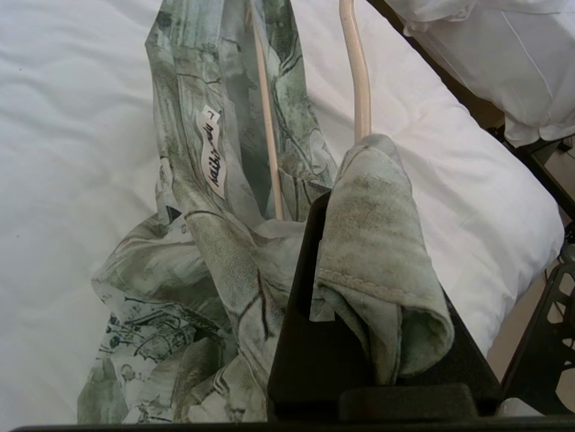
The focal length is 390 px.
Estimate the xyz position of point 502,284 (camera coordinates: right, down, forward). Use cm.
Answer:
(24.4, 7.8, 42.1)

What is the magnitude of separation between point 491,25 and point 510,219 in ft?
2.01

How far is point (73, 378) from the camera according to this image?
0.29 m

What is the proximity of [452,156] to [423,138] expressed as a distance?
1.65 inches

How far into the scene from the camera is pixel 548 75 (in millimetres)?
823

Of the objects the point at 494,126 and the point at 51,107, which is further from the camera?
the point at 494,126

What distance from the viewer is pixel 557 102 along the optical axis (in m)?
0.85

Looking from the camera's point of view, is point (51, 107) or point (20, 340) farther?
point (51, 107)

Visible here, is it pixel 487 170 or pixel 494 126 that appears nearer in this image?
pixel 487 170

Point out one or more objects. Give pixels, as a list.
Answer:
- shirt (378,264)

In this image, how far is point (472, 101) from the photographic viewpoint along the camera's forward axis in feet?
3.58

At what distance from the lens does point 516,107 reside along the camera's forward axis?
918 millimetres

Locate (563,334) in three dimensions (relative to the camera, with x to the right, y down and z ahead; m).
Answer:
(0.320, 0.137, 0.423)

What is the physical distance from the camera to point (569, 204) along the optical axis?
1.19m

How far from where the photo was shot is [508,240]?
0.44m

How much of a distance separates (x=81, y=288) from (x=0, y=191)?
4.44 inches

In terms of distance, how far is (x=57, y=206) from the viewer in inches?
13.35

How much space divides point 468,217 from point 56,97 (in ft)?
1.45
